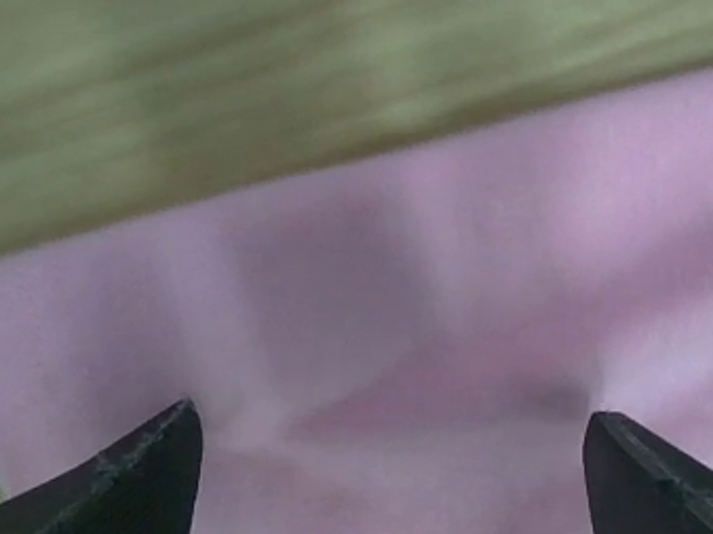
How far off is pixel 340,15 from whoever took this picture, in inches? A rough figure will do. Use a full sentence.
=> Pixel 340,15 is at a depth of 6 inches.
Guess how far pixel 397,283 is from the lens. Measure in inches. A rough figure will do. Use a full sentence.
=> In this image, the depth of pixel 397,283 is roughly 6 inches.
please estimate depth for pixel 420,300
Measure in inches. A rough figure will do. Use a full sentence.
=> The distance between the lens and pixel 420,300 is 6 inches.
